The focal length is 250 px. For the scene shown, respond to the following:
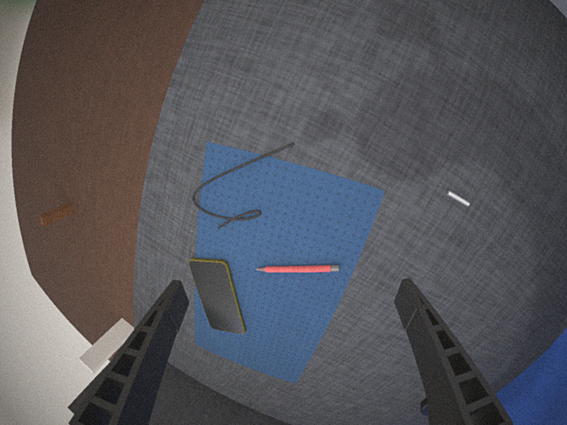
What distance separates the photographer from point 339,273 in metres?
0.32

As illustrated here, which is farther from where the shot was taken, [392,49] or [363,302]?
[363,302]

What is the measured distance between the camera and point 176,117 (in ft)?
0.99

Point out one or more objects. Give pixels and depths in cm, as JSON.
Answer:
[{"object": "pen", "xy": [300, 268], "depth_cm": 31.8}, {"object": "phone", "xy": [217, 294], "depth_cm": 37.3}]

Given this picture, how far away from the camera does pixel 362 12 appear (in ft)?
0.67

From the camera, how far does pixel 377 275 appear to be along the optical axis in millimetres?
302

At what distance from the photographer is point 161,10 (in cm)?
108.3

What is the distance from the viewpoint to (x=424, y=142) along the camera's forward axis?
0.24 meters

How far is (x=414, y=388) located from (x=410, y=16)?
0.60 meters

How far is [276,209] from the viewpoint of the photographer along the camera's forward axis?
0.31 meters

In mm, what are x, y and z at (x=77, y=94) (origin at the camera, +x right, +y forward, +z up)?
(-1770, 1450, 1018)

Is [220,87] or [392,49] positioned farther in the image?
[220,87]

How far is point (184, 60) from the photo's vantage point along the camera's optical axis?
271mm

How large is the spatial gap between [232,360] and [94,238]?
225.5 centimetres

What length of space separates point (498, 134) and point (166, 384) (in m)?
0.83

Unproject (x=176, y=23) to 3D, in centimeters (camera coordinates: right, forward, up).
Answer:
(-64.2, 109.8, 113.9)

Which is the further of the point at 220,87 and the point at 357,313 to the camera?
the point at 357,313

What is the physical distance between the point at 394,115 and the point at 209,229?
0.920ft
